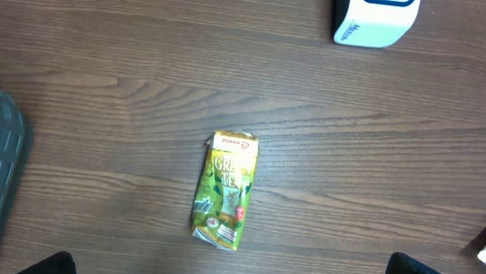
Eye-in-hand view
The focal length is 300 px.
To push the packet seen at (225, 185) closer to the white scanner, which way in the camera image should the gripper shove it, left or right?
Right.
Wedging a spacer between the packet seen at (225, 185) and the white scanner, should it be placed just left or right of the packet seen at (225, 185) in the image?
Right.
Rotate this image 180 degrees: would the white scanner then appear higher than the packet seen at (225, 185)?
No.
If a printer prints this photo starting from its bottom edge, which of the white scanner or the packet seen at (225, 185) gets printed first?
The packet.
